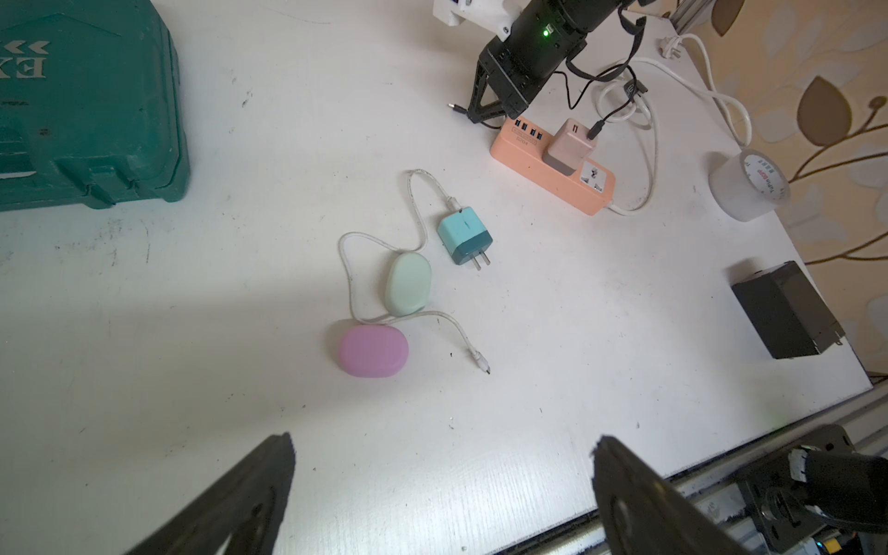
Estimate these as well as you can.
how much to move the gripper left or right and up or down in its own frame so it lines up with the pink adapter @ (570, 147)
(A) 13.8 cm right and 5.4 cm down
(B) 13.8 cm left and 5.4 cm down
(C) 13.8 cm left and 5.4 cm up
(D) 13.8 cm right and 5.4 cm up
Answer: (D) 13.8 cm right and 5.4 cm up
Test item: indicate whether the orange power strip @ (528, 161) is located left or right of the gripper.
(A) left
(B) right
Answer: (B) right
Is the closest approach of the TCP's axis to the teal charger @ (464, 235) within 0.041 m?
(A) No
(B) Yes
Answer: (B) Yes
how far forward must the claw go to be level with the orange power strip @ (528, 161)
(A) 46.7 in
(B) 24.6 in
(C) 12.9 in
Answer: (C) 12.9 in
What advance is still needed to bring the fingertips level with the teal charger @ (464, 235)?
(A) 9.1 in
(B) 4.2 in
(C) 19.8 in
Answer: (A) 9.1 in
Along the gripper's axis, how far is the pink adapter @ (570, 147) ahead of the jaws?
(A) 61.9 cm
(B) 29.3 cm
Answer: (B) 29.3 cm
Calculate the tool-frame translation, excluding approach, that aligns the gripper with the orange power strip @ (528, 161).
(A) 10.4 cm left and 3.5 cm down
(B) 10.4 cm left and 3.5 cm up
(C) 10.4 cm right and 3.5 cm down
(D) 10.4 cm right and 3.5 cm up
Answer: (D) 10.4 cm right and 3.5 cm up
